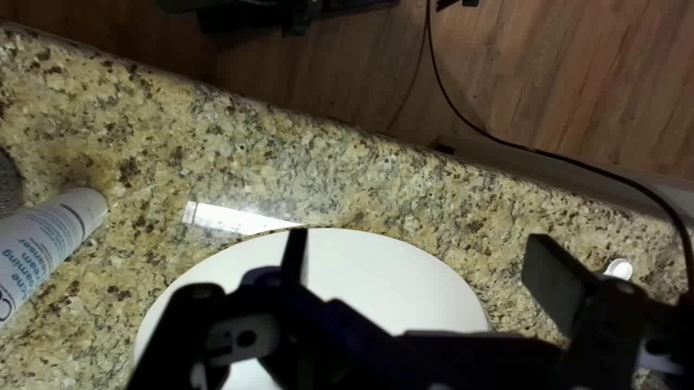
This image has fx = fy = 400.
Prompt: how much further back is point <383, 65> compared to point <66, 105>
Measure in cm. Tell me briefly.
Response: Around 90.4 cm, I think.

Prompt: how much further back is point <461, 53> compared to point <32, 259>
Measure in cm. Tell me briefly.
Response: Around 104.1 cm, I think.

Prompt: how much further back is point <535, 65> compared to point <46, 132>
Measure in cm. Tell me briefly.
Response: Around 100.7 cm, I think.

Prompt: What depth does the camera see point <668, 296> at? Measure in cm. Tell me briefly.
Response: 52.6 cm or so.

